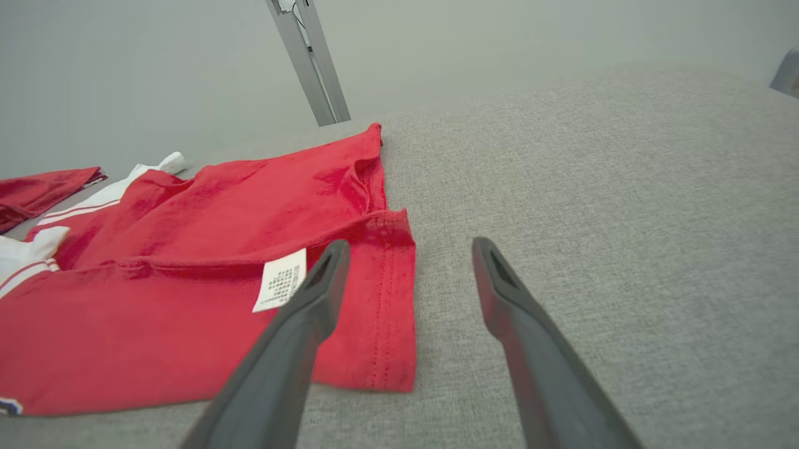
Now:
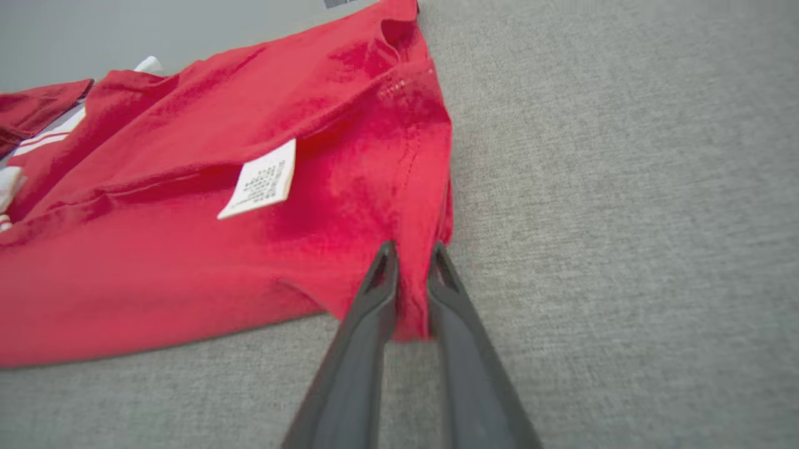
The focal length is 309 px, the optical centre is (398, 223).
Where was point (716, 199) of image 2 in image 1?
[558, 291]
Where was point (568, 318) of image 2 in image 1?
[461, 372]
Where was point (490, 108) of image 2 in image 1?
[423, 223]
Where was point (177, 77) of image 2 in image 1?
[193, 180]
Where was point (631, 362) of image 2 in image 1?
[498, 402]
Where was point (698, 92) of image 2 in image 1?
[555, 217]
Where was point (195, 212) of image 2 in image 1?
[199, 295]
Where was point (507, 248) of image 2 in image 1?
[425, 324]
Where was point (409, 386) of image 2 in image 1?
[353, 426]
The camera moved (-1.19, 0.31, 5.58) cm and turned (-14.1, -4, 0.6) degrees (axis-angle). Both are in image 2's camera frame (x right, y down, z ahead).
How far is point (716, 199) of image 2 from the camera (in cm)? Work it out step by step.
In image 1: (558, 291)
Lens distortion: too large to triangulate
Depth ≈ 9.5 cm
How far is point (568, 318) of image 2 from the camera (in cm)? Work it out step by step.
In image 1: (461, 372)
Lens distortion: small
With the camera's turn undone = (461, 372) rotated by (14.1, 4, -0.6) degrees = (479, 288)
Disparity in x = 479 − 568 = -89 px
Pixels from centre = 479 − 398 = 81 px
Depth = (focal length × move right − pixels from centre × move ahead) ÷ disparity = (309 × (-1.19) − 81 × 5.58) ÷ (-89) = (-367.71 − 451.98) ÷ (-89) = -819.69 ÷ (-89) = 9.2 cm
